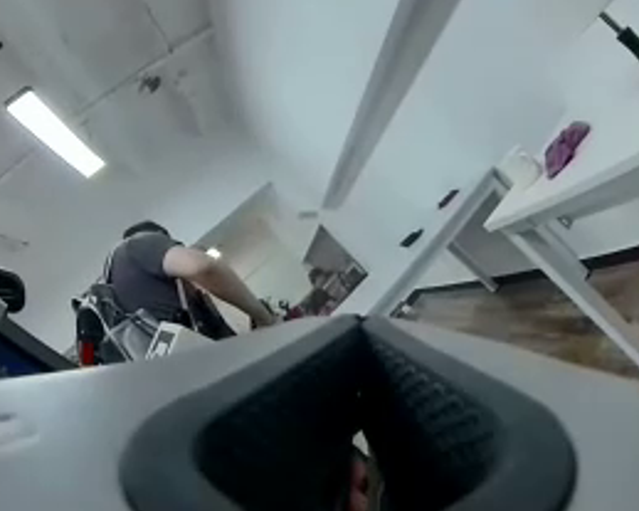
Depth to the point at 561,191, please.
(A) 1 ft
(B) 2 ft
B
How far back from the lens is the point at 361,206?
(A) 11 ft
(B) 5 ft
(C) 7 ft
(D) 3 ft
A
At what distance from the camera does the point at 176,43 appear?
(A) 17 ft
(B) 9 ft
B
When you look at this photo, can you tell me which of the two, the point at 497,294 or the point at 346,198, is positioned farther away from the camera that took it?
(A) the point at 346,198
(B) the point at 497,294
A
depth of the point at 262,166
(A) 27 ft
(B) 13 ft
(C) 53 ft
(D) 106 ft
B
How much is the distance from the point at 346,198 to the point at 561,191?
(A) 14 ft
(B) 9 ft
B
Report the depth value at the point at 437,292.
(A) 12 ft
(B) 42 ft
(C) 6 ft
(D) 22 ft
A
